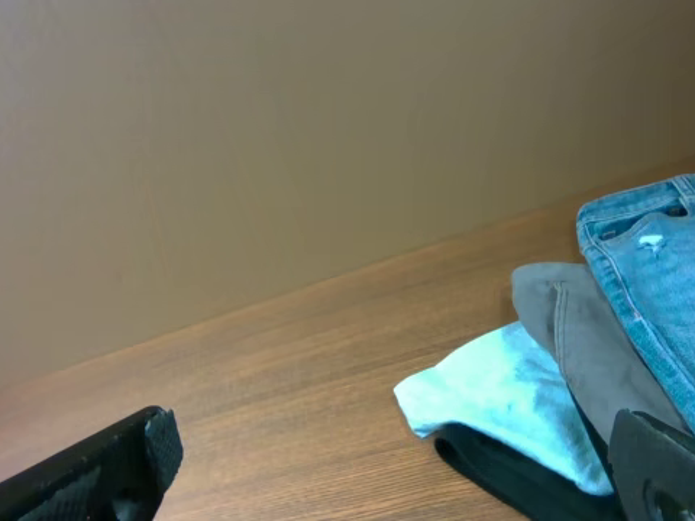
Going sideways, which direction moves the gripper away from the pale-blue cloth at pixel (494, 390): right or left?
Left
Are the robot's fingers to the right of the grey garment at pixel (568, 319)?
No
